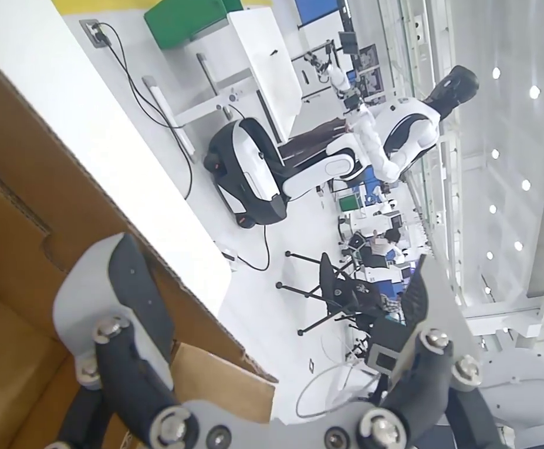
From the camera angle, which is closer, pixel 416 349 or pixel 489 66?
pixel 416 349

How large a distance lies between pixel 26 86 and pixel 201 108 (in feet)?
4.151

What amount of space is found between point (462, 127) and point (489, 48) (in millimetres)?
1414

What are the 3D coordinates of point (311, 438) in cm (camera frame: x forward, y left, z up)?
(5.4, -0.8, -4.4)

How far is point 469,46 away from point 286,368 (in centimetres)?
611.9

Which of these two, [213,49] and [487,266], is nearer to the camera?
[213,49]

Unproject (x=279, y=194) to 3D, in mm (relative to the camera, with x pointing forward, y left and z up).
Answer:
(1920, -51, 200)

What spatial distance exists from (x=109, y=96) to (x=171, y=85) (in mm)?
1441

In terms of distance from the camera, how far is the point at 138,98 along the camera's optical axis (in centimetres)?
143.2

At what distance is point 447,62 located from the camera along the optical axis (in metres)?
5.117

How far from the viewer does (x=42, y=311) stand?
0.798 feet

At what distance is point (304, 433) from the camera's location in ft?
0.181

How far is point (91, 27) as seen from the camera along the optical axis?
1266 millimetres

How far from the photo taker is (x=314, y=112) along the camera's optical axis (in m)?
3.170

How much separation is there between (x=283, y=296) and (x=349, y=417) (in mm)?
2516

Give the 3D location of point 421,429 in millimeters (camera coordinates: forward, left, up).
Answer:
(58, -34, -46)

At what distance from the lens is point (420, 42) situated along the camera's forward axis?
5.226 metres

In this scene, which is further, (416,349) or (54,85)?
(54,85)

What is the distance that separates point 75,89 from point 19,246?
318 mm

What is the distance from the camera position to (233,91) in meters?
1.431

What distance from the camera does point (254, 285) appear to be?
2106 mm

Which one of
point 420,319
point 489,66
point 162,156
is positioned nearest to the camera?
point 420,319

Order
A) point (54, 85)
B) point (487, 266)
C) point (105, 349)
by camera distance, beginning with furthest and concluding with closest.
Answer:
point (487, 266), point (54, 85), point (105, 349)
